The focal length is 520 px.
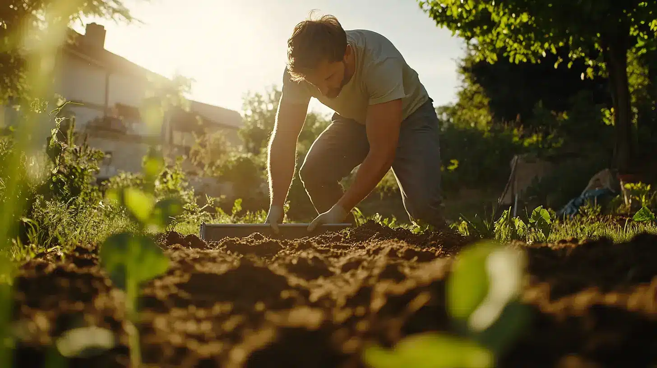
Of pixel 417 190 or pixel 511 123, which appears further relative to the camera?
pixel 511 123

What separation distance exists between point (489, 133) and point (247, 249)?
11925 mm

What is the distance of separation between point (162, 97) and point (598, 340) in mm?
17982

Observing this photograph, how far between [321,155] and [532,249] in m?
2.29

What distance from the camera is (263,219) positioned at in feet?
17.3

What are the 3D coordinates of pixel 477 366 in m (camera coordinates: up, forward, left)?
(-0.14, 0.40, -0.12)

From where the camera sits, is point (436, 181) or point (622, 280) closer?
point (622, 280)

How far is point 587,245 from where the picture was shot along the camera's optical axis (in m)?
1.78

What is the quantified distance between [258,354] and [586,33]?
669cm

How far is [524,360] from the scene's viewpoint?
68 cm

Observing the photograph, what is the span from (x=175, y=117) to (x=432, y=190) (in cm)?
2657

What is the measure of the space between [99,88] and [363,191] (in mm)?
21328

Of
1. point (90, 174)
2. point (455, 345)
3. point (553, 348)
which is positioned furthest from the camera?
point (90, 174)

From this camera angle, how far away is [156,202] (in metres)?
0.46

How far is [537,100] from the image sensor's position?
16891mm

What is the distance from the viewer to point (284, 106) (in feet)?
11.4

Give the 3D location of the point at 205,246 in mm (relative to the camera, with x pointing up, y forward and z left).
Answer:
(-283, 2332, 554)

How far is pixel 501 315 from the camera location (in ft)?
1.33

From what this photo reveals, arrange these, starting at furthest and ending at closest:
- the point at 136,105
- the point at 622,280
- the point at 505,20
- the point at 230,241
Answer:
the point at 136,105
the point at 505,20
the point at 230,241
the point at 622,280

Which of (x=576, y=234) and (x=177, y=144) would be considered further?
(x=177, y=144)

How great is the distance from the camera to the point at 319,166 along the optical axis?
152 inches

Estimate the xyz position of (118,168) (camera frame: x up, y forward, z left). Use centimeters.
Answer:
(59, 2012, 818)

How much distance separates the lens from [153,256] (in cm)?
52
